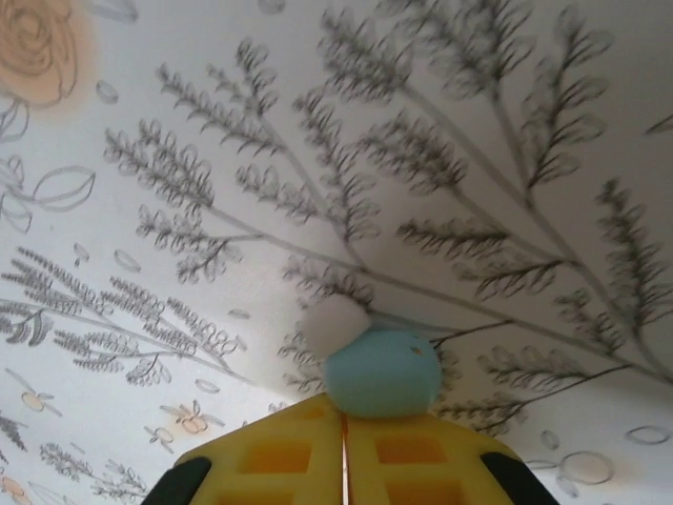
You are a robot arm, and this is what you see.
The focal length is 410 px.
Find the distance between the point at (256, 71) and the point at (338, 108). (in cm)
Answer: 1.5 cm.
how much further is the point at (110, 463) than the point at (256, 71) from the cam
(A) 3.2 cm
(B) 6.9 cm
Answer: B
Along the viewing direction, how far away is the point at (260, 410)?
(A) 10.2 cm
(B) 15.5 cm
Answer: A
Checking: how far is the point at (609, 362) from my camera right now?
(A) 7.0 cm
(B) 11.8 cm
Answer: A
